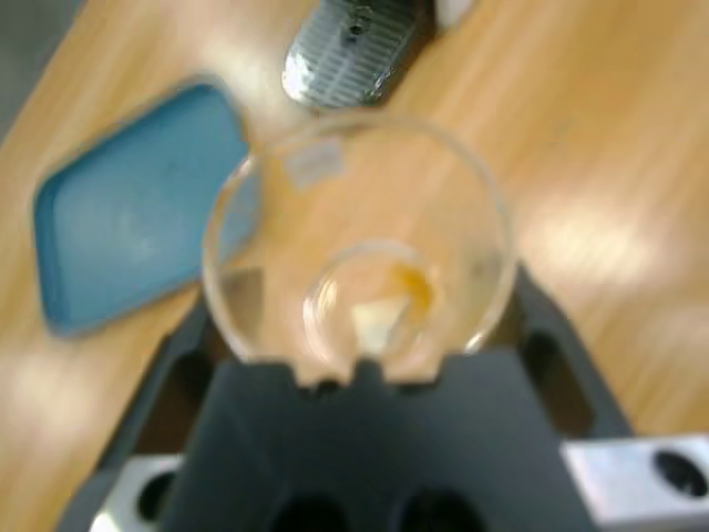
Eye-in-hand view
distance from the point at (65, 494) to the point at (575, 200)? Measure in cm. Around 46.6cm, point to point.
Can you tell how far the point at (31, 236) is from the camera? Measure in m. Somewhere near 0.333m.
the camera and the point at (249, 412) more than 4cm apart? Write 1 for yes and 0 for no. 1
